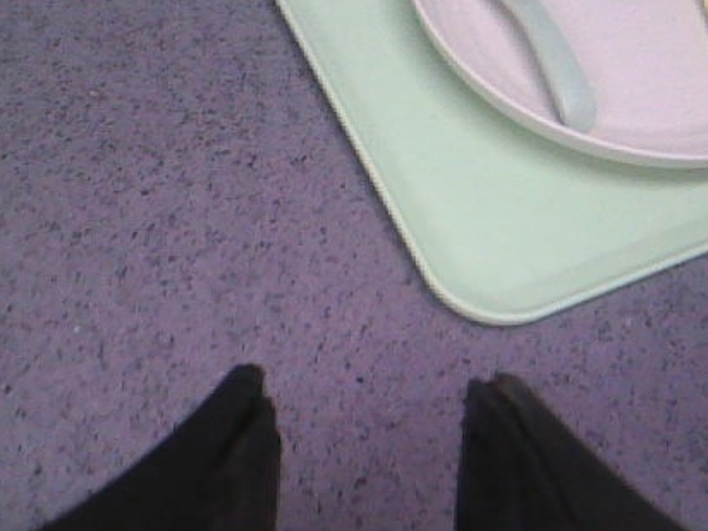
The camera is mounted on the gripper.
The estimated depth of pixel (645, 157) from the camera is 33.9cm.
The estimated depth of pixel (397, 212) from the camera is 33.8cm.
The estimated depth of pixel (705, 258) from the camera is 35.1cm.
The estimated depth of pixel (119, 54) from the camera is 38.2cm.
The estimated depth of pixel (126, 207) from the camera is 34.4cm.
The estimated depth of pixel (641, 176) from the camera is 36.6cm.
